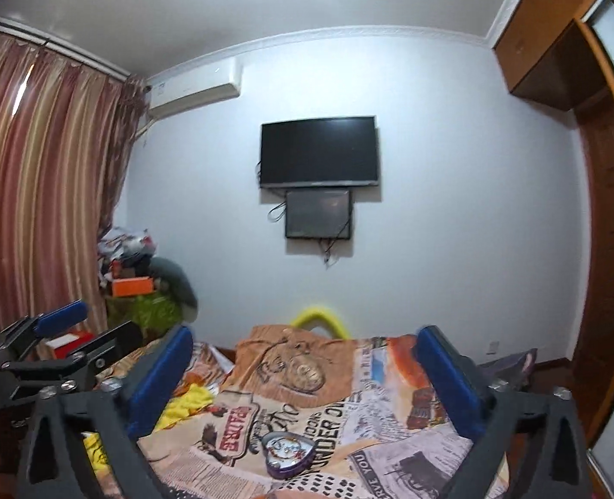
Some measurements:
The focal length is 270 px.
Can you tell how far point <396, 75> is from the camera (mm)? 1449 millimeters.
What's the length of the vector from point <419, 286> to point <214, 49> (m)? 2.365 meters.
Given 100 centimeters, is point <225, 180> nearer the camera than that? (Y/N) N.
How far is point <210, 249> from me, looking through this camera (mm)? 1781 millimeters.
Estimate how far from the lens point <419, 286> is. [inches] 58.9 inches.
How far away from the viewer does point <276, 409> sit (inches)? 24.6 inches.
